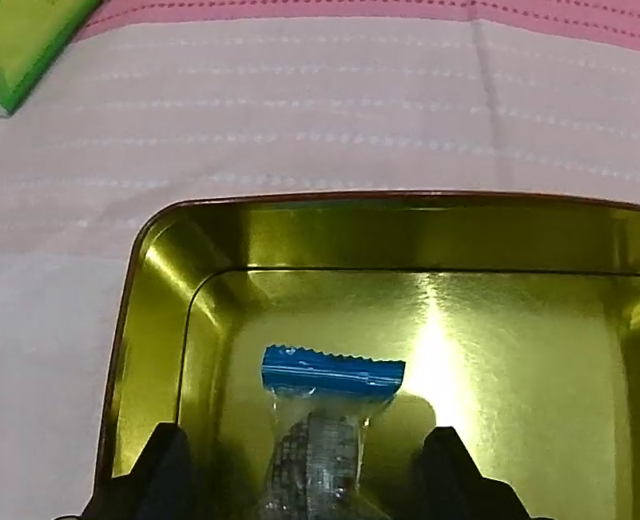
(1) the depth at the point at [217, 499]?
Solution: It's 13.4 cm away.
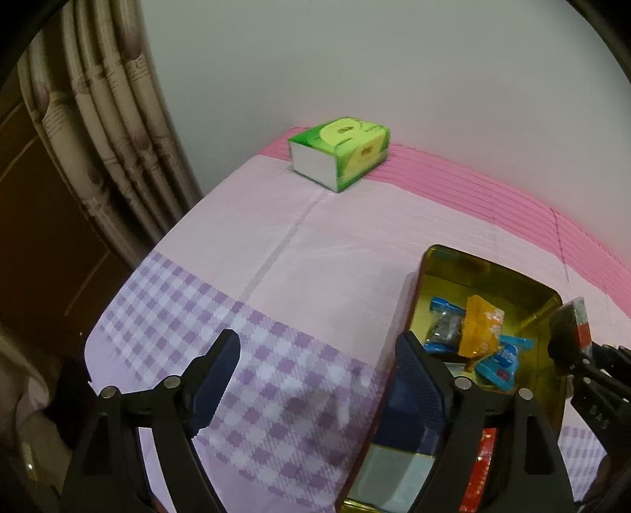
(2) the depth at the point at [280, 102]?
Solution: It's 45.0 cm away.
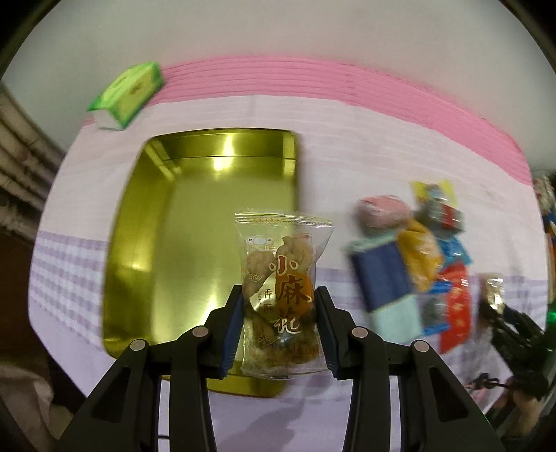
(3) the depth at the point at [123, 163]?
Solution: It's 23.9 cm away.
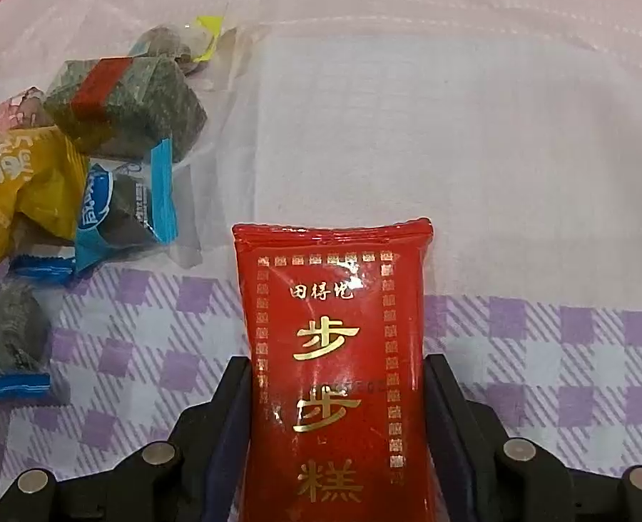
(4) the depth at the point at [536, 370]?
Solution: It's 12.2 cm away.
